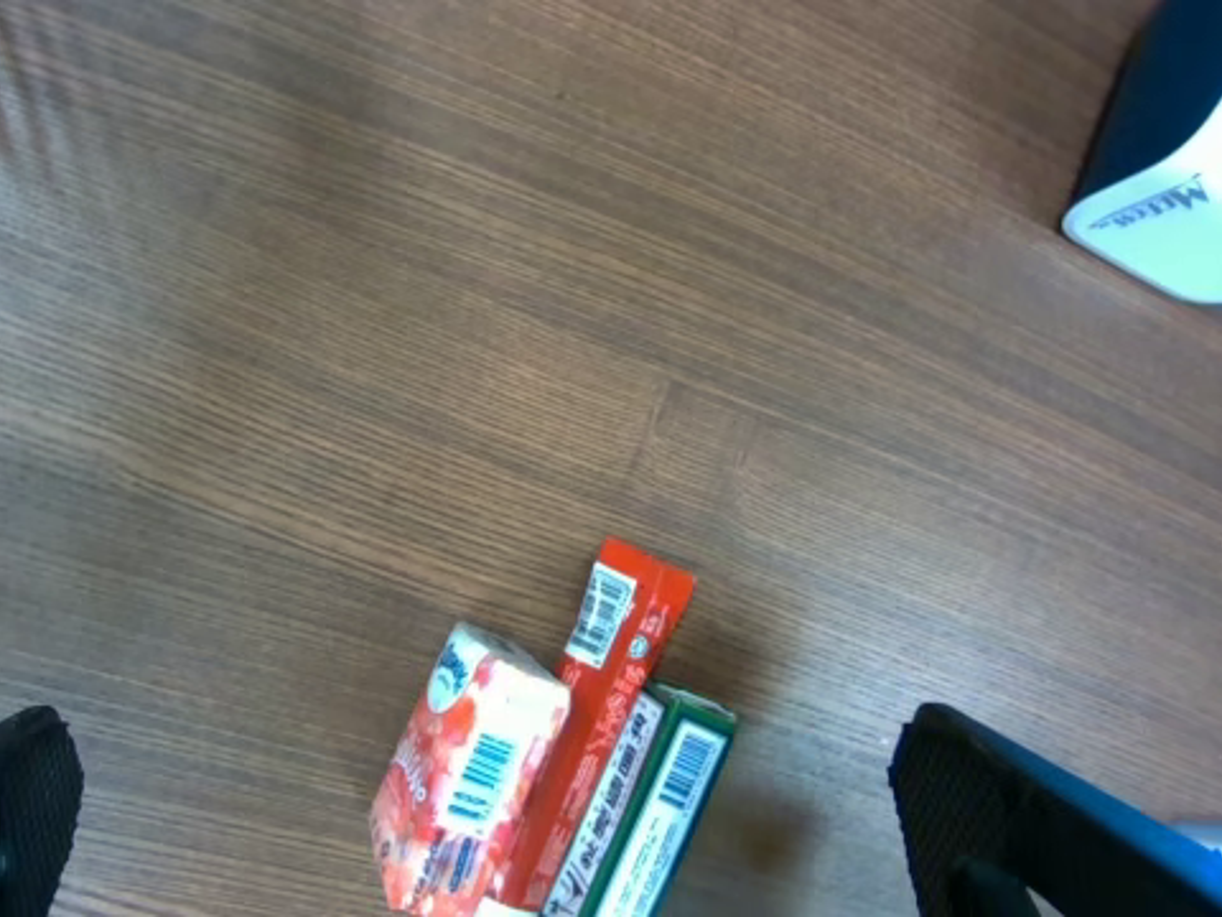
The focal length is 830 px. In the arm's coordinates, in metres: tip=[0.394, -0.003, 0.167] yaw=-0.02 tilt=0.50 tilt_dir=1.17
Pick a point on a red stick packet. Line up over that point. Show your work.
Red stick packet: at (637, 594)
Spot straight below the gripper: (375, 565)
Error right in the picture ≈ 0.088 m
Error up in the picture ≈ -0.010 m
Picture right, in the arm's axes = (cos(yaw), sin(yaw)) = (cos(-0.02), sin(-0.02)) = (1.000, -0.020)
Picture up, in the arm's axes = (-sin(yaw), cos(yaw)) = (0.020, 1.000)
Move = error right · picture right + error up · picture up = 0.088 · (1.000, -0.020) + (-0.010) · (0.020, 1.000) = (0.088, -0.012) m
New position = tip + move = (0.394, -0.003) + (0.088, -0.012) = (0.482, -0.015) m
Distance to move = √(0.088² + (-0.012)²) = 0.089 m
Lined up before moving (within 0.02 m)? 0.089 ≥ 0.02, so no
